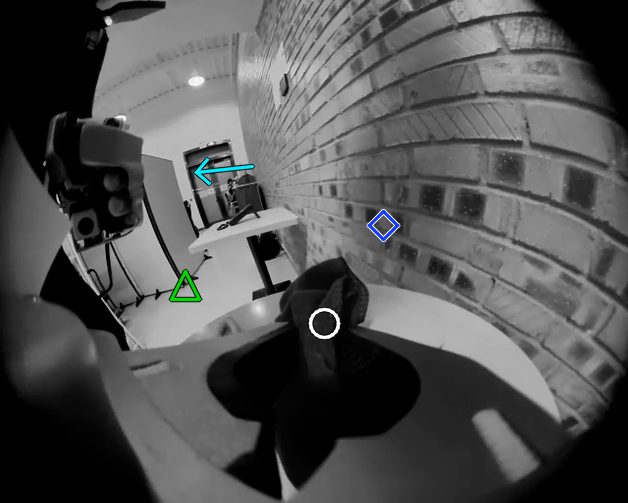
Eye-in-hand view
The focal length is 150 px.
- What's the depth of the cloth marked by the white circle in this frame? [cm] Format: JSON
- {"estimate_cm": 9.6}
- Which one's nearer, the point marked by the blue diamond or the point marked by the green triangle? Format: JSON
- {"estimate": "point marked by the blue diamond"}
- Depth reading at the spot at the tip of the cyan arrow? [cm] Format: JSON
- {"estimate_cm": 394.2}
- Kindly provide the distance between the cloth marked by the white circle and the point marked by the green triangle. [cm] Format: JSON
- {"estimate_cm": 236.5}
